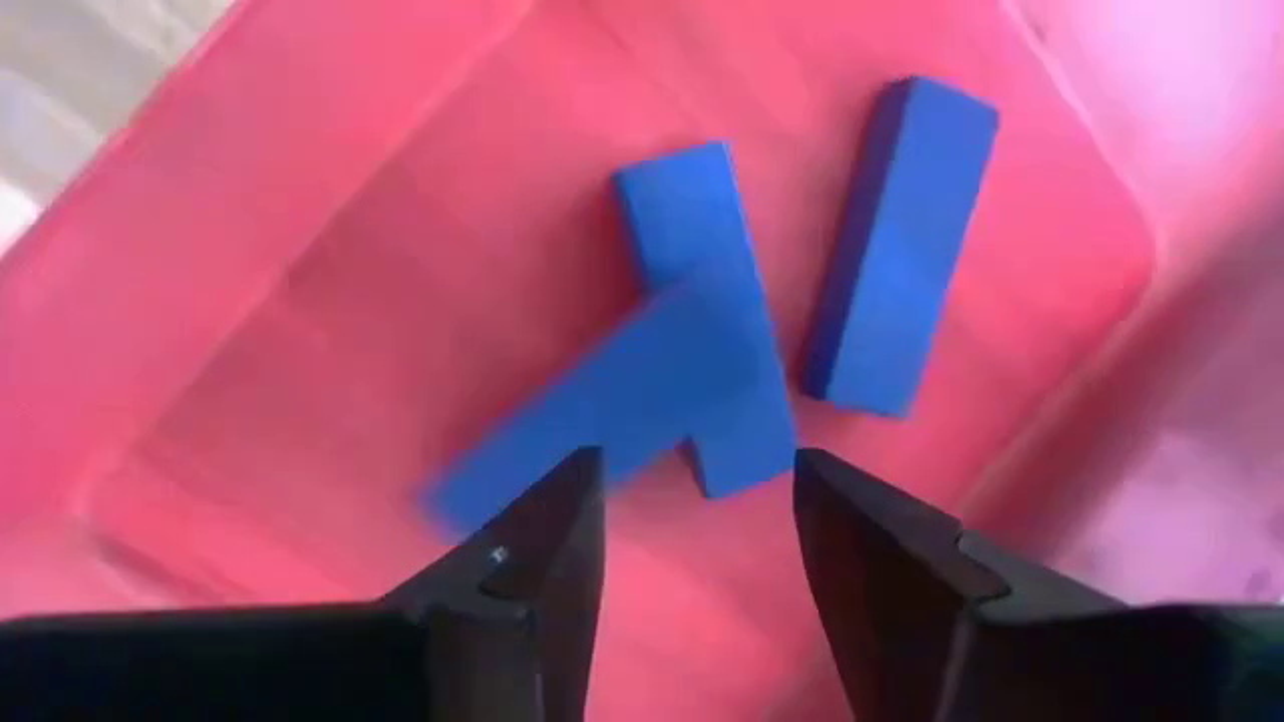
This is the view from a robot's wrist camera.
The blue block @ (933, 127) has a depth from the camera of 0.14 meters.
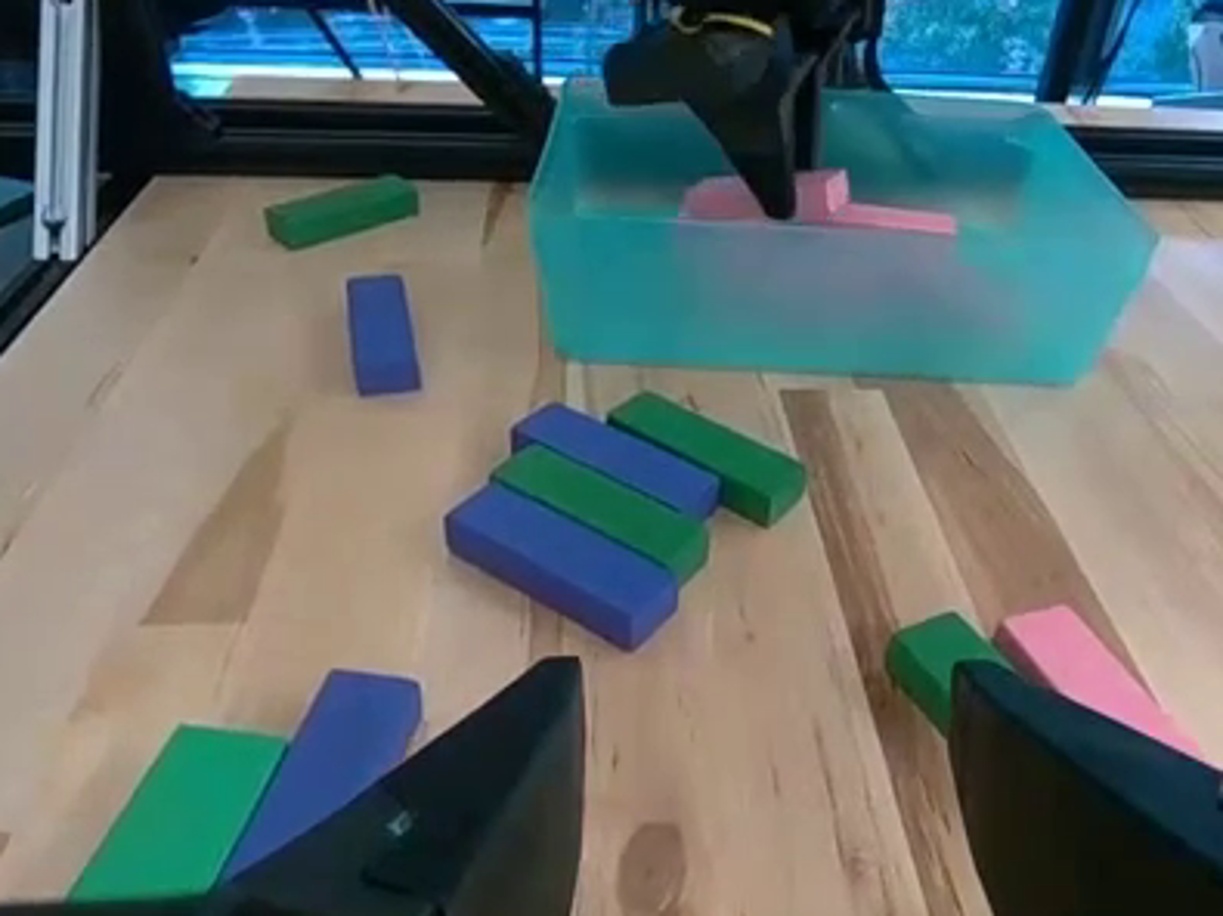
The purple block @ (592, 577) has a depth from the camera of 0.30 meters.
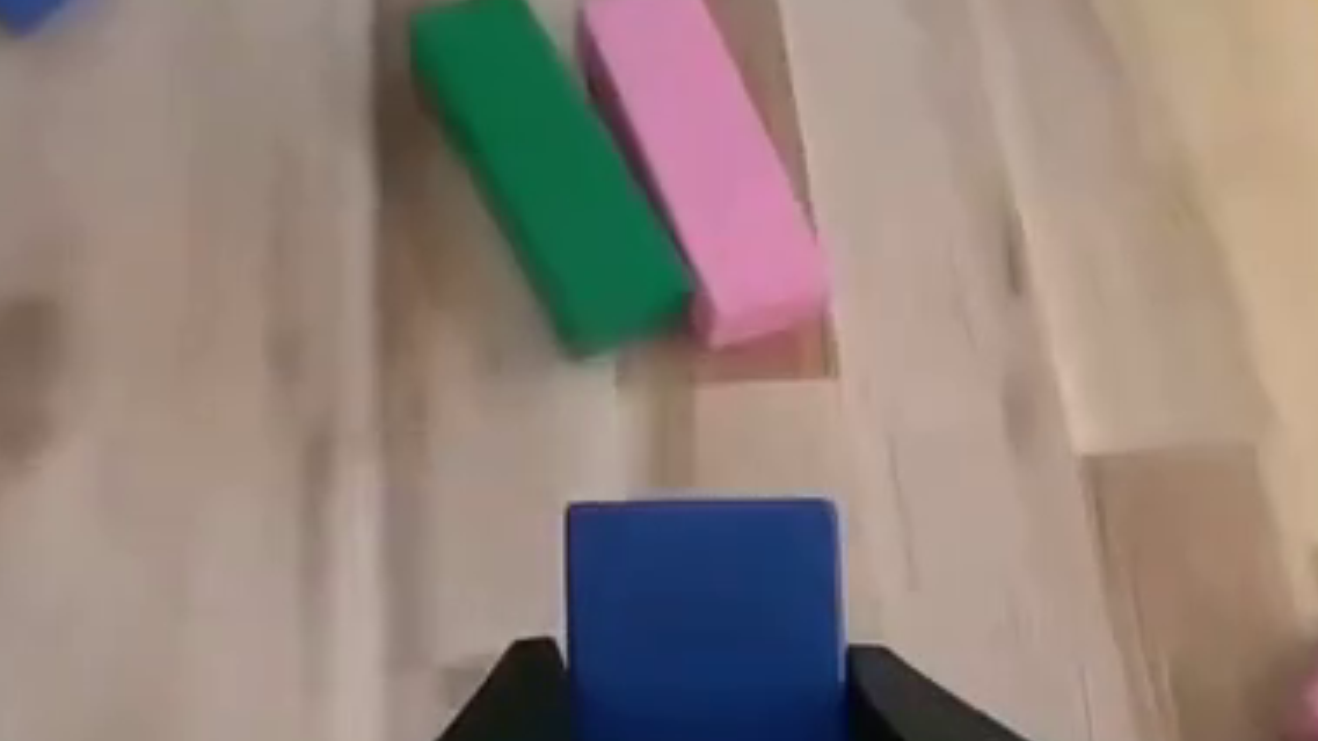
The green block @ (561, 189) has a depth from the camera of 0.21 meters.
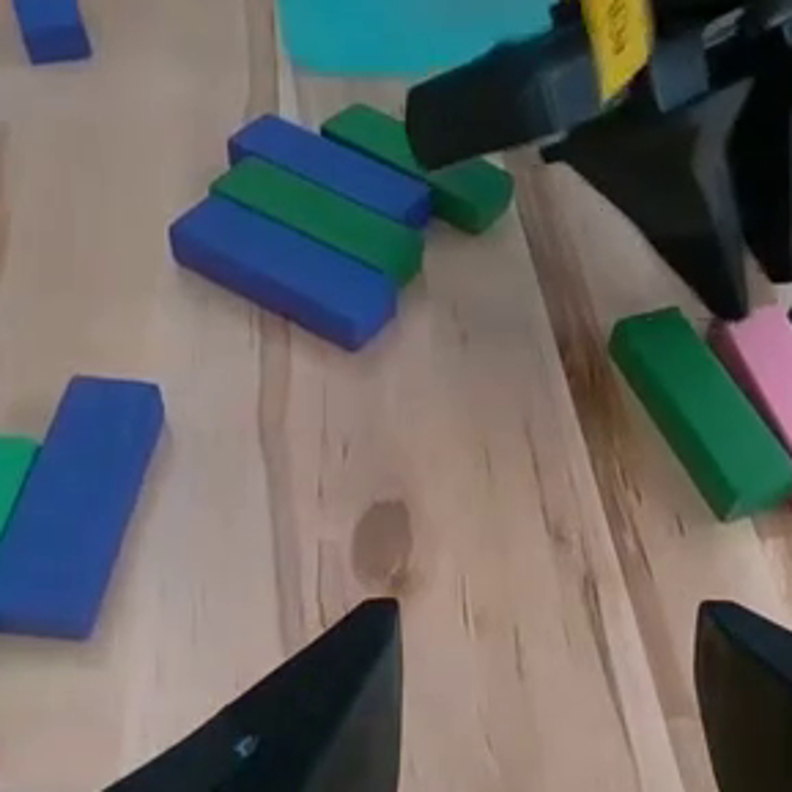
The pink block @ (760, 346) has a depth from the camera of 0.29 meters.
